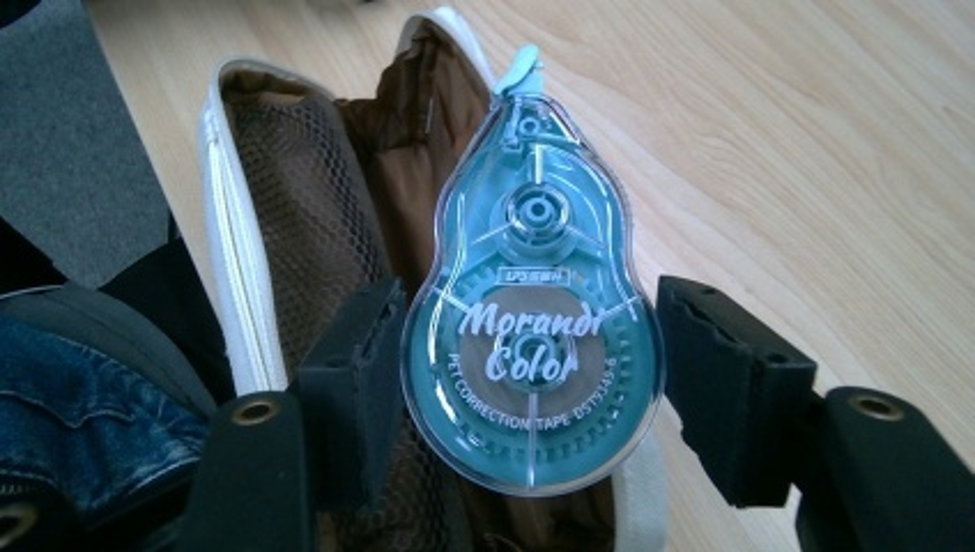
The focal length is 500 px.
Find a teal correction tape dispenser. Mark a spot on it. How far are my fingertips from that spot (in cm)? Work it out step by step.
Where the fingertips would meet: at (526, 304), depth ≈ 11.2 cm
Teal correction tape dispenser: at (532, 353), depth ≈ 8.0 cm
Forward = object depth - fingertip depth = 8.0 - 11.2 = -3.2 cm
Right of the fingertips ≈ -0.2 cm
Down from the fingertips ≈ 0.6 cm
Distance = √(forward² + right² + down²) = √((-3.2)² + (-0.2)² + 0.6²) = 3.3 cm
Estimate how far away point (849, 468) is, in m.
0.056
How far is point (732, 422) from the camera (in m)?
0.071
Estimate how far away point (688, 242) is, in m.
0.260
